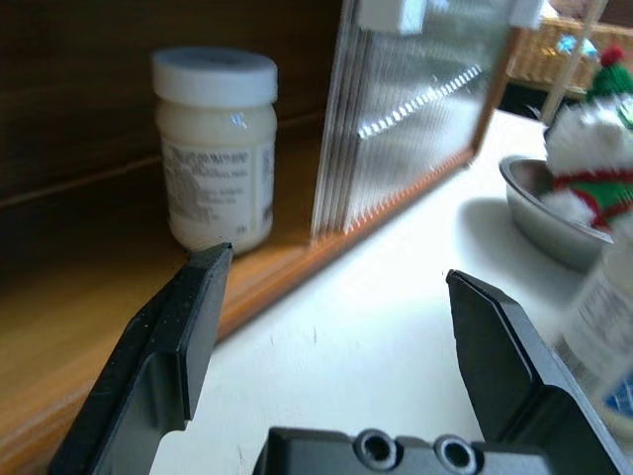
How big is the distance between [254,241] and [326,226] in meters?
0.048

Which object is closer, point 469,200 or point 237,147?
point 237,147

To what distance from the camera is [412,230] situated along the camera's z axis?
310 millimetres

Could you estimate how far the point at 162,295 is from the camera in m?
0.081

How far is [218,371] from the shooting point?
0.188m

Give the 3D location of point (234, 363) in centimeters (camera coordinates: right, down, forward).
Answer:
(-4.0, 6.2, 19.2)

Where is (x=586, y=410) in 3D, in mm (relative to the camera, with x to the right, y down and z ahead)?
(47, 30, 68)

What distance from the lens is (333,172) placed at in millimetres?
220

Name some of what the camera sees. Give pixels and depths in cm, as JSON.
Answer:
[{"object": "toy", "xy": [592, 157], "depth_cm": 27.1}]

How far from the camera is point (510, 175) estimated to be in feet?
1.043

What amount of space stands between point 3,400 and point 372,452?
0.146m

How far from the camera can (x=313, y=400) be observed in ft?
0.604

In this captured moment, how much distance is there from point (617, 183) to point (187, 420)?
0.303 metres

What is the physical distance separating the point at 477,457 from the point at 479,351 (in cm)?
3.3

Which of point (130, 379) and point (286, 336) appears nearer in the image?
point (130, 379)

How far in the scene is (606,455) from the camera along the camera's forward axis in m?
0.063

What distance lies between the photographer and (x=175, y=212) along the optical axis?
21.0 centimetres

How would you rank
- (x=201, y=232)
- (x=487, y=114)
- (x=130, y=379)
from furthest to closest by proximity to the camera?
(x=487, y=114) → (x=201, y=232) → (x=130, y=379)
